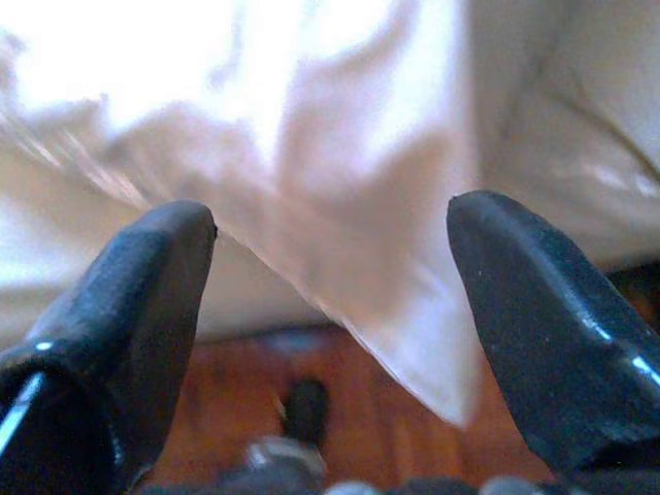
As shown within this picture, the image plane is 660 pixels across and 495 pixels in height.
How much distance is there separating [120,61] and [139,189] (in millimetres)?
48

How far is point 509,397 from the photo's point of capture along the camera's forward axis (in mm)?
75

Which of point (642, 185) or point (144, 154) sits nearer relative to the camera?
point (144, 154)

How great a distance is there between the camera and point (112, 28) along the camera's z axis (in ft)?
0.512

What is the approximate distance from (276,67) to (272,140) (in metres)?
0.024

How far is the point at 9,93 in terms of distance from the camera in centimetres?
17.2

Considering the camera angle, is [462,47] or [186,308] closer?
[186,308]

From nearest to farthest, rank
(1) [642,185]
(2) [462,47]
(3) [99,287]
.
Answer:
(3) [99,287] → (2) [462,47] → (1) [642,185]

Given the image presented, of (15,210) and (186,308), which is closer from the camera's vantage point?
(186,308)

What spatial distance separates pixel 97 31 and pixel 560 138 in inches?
10.12

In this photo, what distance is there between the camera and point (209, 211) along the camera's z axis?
99 millimetres

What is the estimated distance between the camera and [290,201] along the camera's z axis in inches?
5.49

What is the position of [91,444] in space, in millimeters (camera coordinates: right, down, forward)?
(-33, 28, 58)

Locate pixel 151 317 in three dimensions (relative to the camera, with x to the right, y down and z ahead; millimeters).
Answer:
(-27, 11, 63)

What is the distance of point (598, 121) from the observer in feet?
0.851

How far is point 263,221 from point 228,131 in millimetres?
33

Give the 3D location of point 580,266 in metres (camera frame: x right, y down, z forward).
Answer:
(0.039, 0.004, 0.064)

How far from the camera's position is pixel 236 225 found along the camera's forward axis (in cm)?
15.3

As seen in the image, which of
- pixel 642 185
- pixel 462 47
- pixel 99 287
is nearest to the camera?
pixel 99 287

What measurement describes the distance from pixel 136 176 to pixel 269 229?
5.9cm

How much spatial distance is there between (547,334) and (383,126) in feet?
0.275

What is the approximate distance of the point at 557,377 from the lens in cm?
6.2

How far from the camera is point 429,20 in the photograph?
12.8 cm
